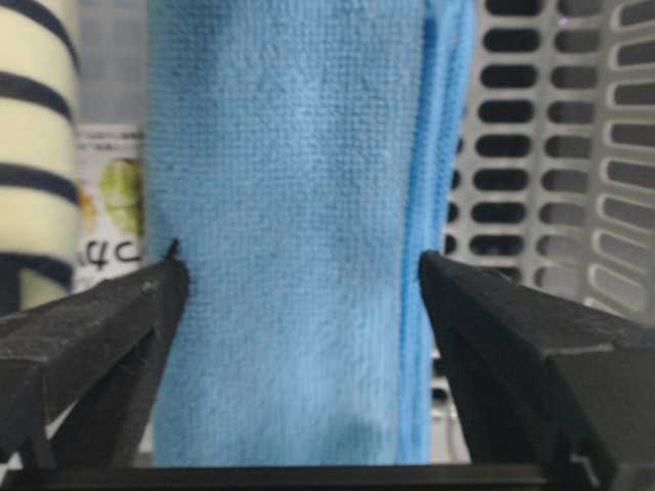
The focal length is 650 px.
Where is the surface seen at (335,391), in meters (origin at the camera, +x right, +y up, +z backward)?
(0.005, -0.035, -0.153)

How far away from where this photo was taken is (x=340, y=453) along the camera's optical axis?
15.6 centimetres

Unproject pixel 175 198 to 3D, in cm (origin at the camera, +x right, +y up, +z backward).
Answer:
(-3.1, 0.9, -14.4)

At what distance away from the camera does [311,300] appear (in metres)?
0.149

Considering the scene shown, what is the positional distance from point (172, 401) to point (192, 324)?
0.018 metres

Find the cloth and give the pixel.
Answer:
(298, 153)

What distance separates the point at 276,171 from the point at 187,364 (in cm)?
5.1

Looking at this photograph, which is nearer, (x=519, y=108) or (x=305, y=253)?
(x=305, y=253)

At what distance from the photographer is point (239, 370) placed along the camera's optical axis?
0.149 m

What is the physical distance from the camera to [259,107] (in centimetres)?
13.9

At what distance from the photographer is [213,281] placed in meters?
0.152

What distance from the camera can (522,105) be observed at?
0.810 feet

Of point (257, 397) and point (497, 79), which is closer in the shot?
point (257, 397)

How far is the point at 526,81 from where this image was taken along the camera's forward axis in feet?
0.804

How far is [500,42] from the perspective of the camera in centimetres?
24.1

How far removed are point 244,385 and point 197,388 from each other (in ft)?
0.036

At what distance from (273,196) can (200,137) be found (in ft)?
0.067
